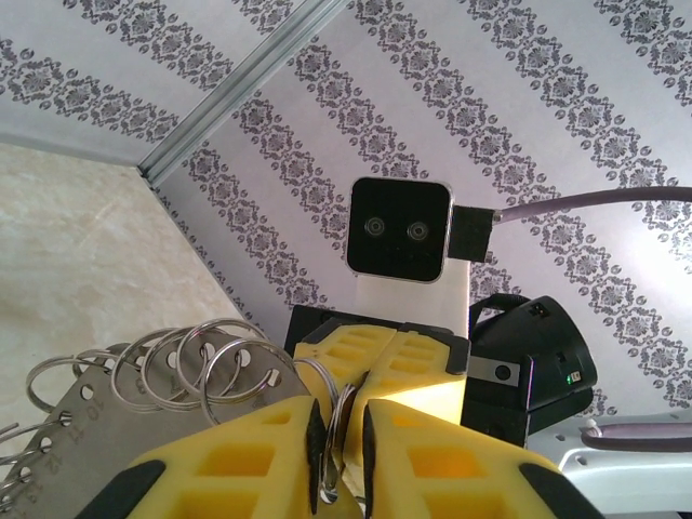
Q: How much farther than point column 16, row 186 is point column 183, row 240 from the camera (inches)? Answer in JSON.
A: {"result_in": 9}
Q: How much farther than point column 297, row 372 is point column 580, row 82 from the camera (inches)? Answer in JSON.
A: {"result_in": 20}
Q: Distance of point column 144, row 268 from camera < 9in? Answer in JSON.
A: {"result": false}
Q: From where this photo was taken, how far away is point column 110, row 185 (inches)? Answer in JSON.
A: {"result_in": 24}
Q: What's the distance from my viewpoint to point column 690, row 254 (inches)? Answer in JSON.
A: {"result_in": 25}
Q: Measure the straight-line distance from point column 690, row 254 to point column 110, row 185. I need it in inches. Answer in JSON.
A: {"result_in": 34}
